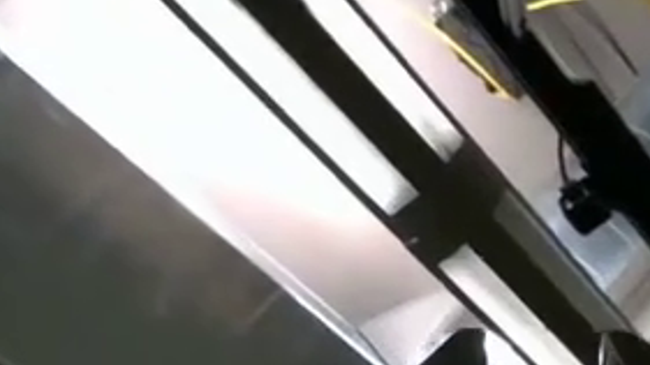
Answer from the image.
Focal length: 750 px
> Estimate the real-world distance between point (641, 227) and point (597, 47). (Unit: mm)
It's about 1550 millimeters.
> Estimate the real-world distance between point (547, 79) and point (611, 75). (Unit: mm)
It's about 1637 millimeters.
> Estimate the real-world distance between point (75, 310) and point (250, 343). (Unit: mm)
It's about 324 millimeters.
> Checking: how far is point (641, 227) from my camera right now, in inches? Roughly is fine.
It's 32 inches away.
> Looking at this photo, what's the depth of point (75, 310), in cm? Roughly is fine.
It's 149 centimeters away.
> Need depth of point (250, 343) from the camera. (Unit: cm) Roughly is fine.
Around 156 centimeters.
